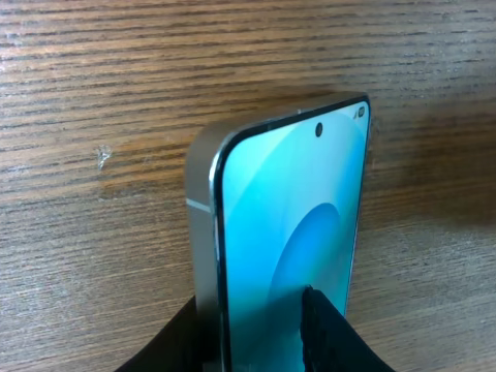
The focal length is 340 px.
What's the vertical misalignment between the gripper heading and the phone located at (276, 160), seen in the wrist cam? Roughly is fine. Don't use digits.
two inches up

